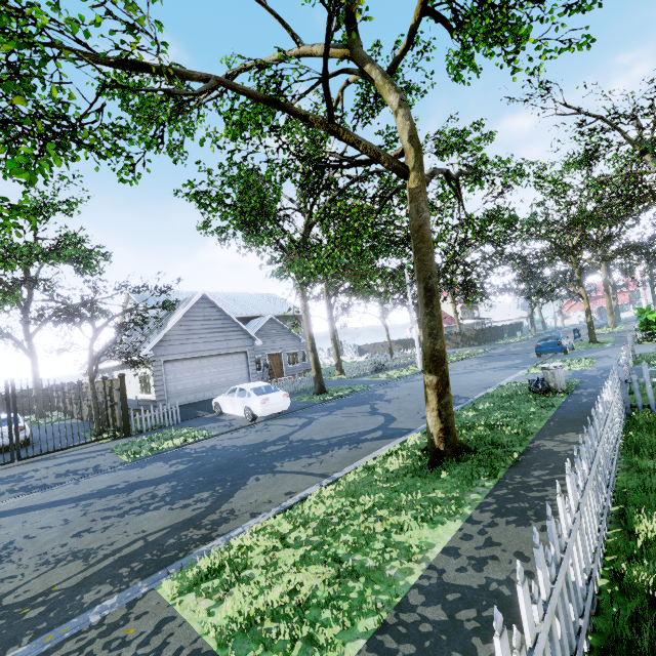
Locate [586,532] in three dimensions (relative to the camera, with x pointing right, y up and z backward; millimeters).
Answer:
(2364, -1868, -2996)

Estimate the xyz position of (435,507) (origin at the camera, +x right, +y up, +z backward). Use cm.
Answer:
(158, -266, -485)

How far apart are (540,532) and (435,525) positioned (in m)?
1.22

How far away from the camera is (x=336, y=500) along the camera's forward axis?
567 cm

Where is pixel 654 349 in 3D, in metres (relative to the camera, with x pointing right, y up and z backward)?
(13.43, -0.86, -13.49)

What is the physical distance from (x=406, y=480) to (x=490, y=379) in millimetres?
12047

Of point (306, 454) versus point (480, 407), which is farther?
point (480, 407)

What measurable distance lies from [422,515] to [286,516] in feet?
6.96

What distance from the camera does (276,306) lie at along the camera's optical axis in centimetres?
3391

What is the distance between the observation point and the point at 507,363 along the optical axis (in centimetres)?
2139

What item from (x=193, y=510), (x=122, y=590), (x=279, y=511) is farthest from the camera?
(x=193, y=510)

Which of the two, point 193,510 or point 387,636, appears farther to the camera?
point 193,510

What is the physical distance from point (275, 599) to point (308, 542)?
1115mm

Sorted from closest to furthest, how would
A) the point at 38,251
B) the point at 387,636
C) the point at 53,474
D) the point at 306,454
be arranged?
1. the point at 387,636
2. the point at 306,454
3. the point at 53,474
4. the point at 38,251

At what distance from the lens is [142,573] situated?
446 centimetres

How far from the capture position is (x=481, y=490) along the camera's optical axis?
203 inches

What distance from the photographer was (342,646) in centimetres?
282

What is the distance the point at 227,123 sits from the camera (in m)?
7.59

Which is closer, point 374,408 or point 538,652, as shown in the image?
point 538,652

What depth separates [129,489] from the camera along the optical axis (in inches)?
305

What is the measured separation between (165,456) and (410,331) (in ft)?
160

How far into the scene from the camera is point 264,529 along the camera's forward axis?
506 centimetres

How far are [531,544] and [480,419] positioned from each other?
19.2 feet
